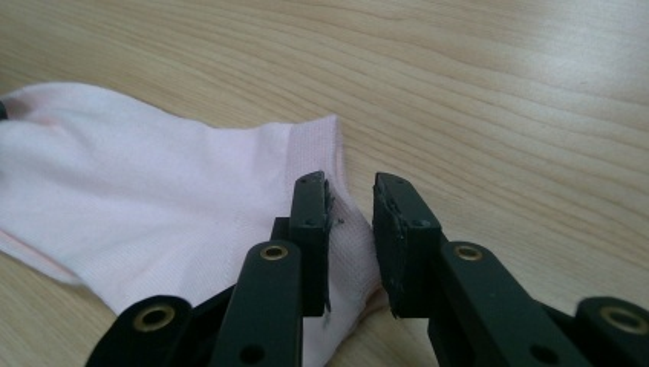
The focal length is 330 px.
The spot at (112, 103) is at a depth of 145 millimeters.
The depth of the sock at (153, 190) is 109 millimeters.
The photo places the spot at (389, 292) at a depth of 80 millimeters.
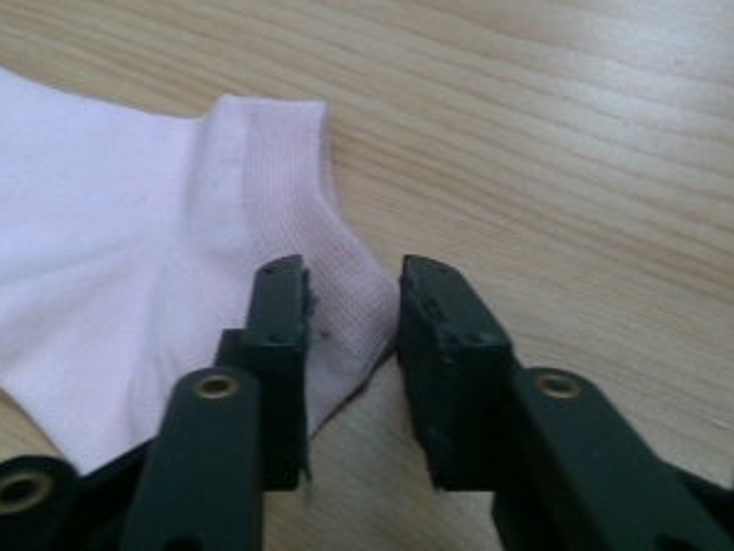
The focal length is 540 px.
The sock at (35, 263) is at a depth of 98 millimeters.
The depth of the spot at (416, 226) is 128 millimeters.
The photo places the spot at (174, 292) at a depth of 97 millimeters.
